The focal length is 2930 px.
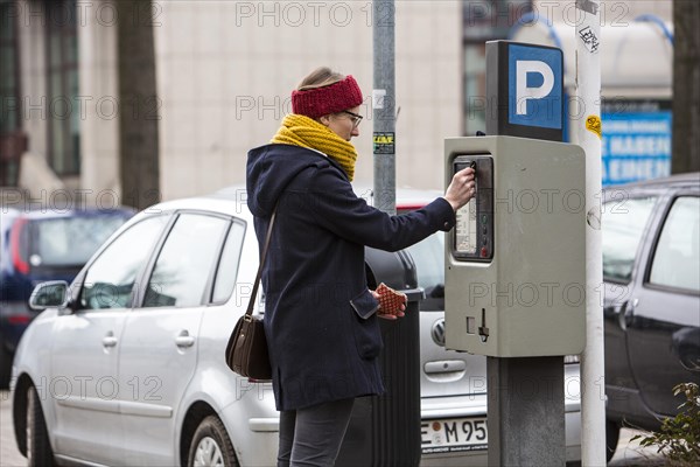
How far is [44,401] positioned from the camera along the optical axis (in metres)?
16.2

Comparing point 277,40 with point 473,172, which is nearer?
point 473,172

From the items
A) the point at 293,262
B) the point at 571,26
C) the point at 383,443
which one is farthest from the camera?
the point at 571,26

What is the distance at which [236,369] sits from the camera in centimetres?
1012

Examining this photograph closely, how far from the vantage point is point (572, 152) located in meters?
10.5

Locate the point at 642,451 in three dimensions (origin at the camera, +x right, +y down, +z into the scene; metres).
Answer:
(1.34, 1.00, 13.49)

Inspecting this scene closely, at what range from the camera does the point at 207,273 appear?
13500 millimetres

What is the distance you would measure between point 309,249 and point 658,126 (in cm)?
2411

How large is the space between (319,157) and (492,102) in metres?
0.86

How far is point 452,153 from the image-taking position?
34.5 feet

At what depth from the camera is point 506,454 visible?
10.3 metres

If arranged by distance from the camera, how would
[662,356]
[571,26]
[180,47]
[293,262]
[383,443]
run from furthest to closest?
[180,47]
[571,26]
[662,356]
[383,443]
[293,262]

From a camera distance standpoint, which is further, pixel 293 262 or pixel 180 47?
pixel 180 47

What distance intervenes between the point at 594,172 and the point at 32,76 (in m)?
68.1

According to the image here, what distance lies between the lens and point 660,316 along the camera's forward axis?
1495 cm

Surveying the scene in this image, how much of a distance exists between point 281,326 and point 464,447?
124 inches

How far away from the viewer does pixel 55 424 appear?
16156 mm

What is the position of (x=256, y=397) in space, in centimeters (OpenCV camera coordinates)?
(-39, 68, 1218)

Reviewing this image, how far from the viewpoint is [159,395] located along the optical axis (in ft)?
44.9

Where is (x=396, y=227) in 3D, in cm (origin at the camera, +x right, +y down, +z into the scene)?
(15, -2, 977)

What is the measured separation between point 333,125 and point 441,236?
3453 millimetres

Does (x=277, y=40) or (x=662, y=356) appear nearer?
(x=662, y=356)

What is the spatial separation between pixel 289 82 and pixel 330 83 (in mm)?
48945
